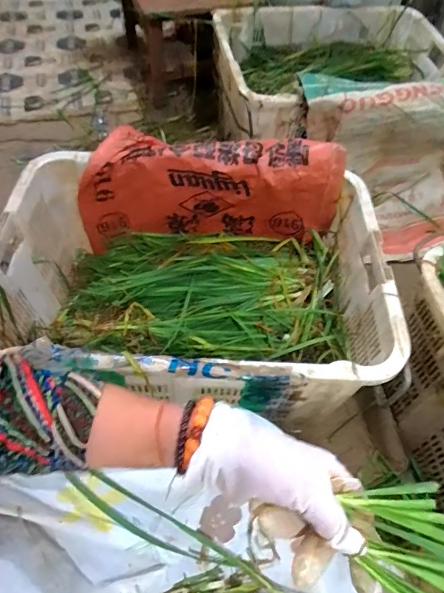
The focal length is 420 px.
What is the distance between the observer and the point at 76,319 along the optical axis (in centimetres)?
94.9

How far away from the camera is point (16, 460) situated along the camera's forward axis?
306 millimetres

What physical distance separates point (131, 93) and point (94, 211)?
0.998m

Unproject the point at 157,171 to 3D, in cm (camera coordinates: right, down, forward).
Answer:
(-14.0, -27.1, 90.1)

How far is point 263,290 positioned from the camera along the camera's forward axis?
0.911m

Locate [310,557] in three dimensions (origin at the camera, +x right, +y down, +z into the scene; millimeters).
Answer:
(56, 165, 276)

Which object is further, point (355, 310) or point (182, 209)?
point (182, 209)

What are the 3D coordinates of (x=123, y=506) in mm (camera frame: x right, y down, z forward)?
(-101, 213, 439)

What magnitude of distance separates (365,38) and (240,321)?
128.4 cm

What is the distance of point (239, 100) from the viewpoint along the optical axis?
3.783ft

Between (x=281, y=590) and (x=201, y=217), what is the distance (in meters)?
0.743

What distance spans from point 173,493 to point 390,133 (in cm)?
109.9

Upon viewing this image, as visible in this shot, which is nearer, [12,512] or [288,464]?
[288,464]

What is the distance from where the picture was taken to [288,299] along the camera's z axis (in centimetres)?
91.3

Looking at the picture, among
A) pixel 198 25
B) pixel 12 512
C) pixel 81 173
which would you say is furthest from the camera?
pixel 198 25

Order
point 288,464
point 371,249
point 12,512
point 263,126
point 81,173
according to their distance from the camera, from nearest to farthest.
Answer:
point 288,464
point 12,512
point 371,249
point 81,173
point 263,126

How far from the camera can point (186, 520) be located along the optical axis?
1.515ft

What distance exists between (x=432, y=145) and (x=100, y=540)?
1275mm

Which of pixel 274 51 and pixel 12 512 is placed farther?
pixel 274 51

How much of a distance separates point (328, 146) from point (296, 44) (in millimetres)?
886

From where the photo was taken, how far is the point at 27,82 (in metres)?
1.833

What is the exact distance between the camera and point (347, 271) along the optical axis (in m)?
0.889

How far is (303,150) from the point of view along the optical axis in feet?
2.840
